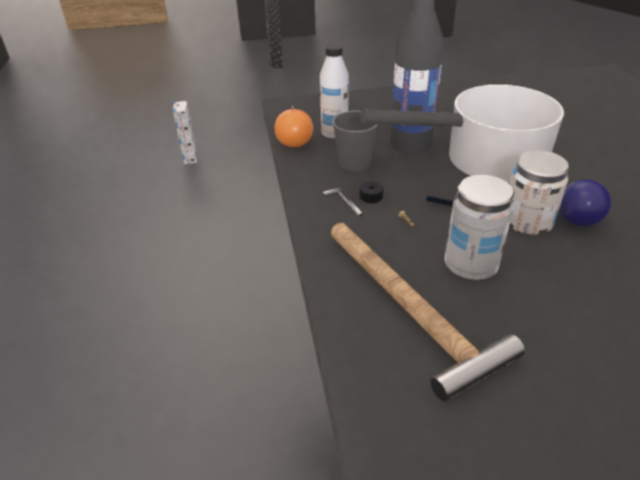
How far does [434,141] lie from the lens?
0.99 meters

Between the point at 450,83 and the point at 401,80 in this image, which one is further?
the point at 450,83

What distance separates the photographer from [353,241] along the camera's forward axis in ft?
2.40

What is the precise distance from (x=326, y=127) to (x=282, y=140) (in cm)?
9.3

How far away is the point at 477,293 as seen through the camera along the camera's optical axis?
2.241ft

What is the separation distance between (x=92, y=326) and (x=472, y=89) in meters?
1.19

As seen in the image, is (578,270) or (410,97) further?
(410,97)

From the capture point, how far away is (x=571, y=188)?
0.76m

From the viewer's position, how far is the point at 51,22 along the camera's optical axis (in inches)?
145.26

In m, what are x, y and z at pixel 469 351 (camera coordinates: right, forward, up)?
(0.161, 0.580, -0.120)

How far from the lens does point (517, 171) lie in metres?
0.74

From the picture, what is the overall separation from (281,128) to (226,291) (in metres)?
0.79

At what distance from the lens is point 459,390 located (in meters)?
0.55

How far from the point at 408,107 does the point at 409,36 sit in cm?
11.5

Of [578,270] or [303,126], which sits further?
[303,126]

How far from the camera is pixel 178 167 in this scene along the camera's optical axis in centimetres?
217.4

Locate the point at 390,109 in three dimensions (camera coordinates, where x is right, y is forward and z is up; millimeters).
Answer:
(143, 1092, 265)
